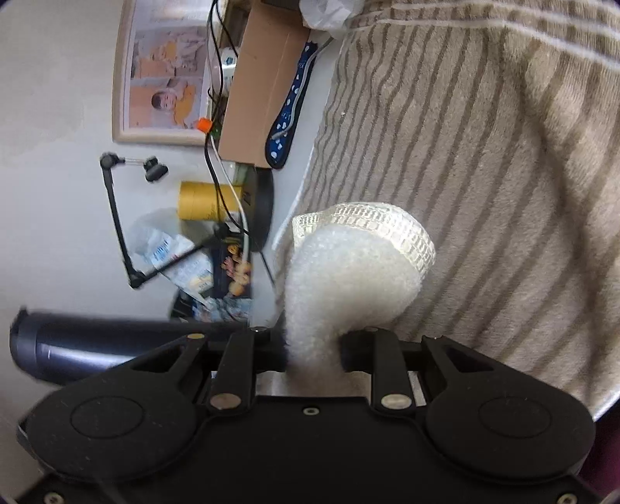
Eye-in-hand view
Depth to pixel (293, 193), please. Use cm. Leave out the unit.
36.7
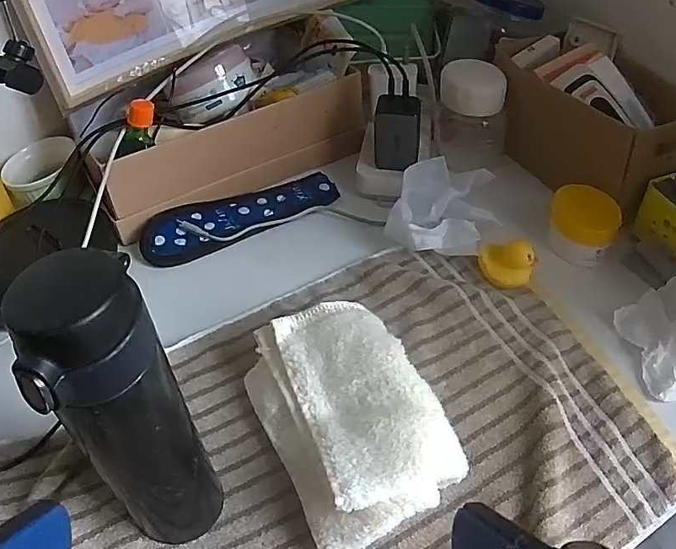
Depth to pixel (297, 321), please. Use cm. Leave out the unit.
42.8
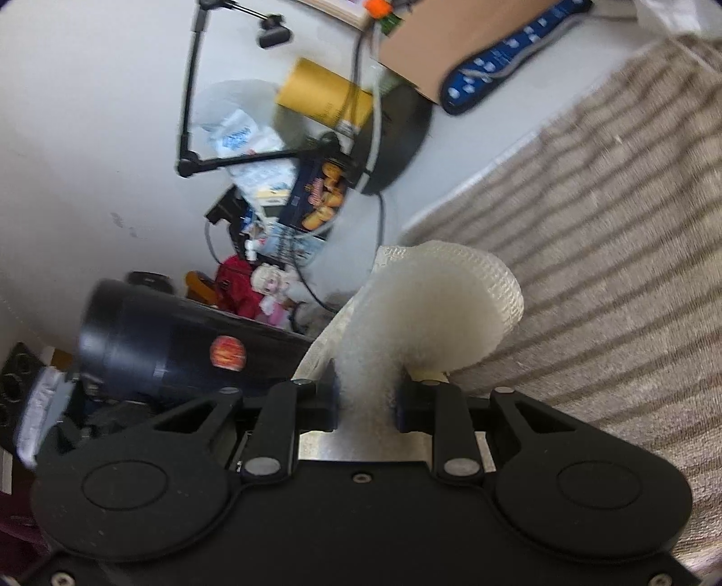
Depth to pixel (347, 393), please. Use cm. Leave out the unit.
10.0
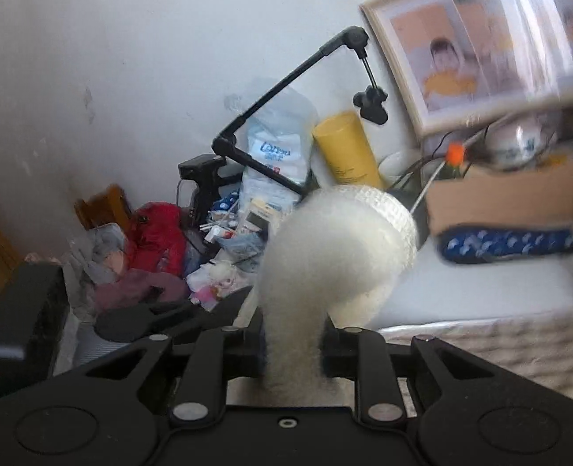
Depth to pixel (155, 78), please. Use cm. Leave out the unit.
53.6
